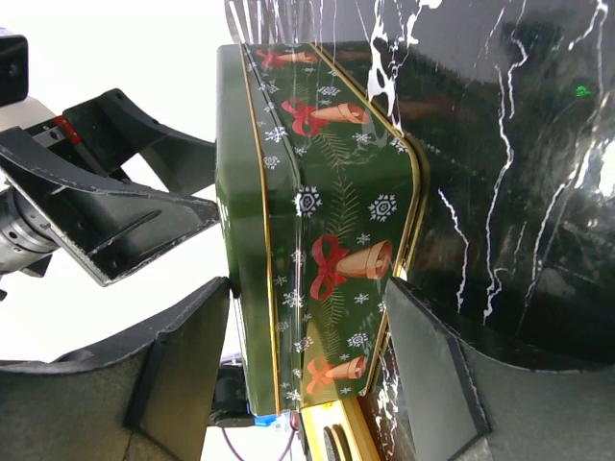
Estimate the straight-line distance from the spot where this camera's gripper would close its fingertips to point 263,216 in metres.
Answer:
0.037

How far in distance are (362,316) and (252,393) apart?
6.8 centimetres

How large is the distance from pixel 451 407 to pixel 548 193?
5.0 cm

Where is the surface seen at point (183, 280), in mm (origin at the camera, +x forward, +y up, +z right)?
(831, -102, -284)

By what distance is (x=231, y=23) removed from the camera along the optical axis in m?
0.590

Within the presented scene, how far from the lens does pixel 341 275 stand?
15.1 cm

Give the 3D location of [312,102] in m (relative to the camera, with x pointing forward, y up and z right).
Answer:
(0.164, 0.058, 0.001)

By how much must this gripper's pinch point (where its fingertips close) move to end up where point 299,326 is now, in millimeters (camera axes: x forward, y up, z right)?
(13, -20, -3)

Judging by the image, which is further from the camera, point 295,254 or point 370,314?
point 370,314

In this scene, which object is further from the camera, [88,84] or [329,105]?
[88,84]

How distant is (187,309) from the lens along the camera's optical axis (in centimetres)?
10.3

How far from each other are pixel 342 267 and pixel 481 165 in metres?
0.067

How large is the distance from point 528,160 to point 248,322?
0.375 feet

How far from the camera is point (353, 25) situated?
0.173 meters

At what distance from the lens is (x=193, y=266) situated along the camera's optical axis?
2.688ft

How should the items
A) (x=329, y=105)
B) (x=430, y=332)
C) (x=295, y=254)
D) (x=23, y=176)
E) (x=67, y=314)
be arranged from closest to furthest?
(x=430, y=332) → (x=295, y=254) → (x=329, y=105) → (x=23, y=176) → (x=67, y=314)

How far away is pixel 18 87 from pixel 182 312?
0.773 ft

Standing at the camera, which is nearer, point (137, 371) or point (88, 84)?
point (137, 371)

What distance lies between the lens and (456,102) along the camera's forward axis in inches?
4.20

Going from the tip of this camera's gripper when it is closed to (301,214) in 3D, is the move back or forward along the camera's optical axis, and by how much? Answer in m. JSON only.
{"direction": "back", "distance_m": 0.020}

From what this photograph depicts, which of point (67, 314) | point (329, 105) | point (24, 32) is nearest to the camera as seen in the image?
point (329, 105)

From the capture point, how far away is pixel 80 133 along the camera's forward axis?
0.842 ft

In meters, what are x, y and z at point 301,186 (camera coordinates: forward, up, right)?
(0.125, 0.016, -0.003)

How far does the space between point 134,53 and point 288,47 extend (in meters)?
0.489

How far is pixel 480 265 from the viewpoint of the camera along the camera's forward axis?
4.19 inches

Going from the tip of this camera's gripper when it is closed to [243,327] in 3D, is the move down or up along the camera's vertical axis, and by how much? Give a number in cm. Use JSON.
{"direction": "down", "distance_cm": 1.9}

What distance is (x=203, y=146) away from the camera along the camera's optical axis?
296mm
